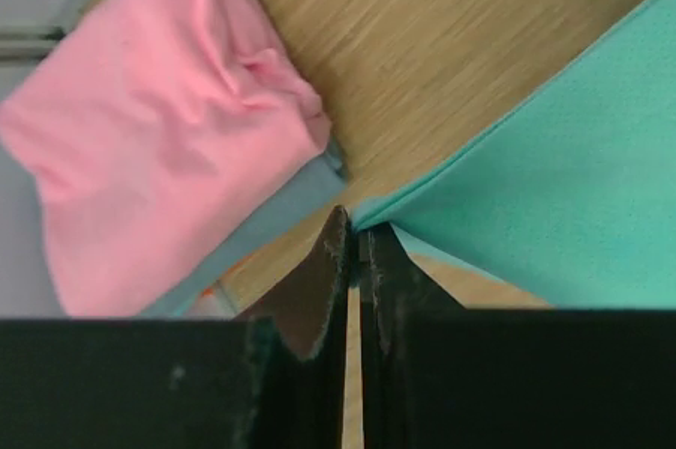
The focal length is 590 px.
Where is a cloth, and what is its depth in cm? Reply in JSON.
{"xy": [170, 114], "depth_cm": 36.9}
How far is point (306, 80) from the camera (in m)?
0.409
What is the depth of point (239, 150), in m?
0.339
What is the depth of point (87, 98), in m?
0.397
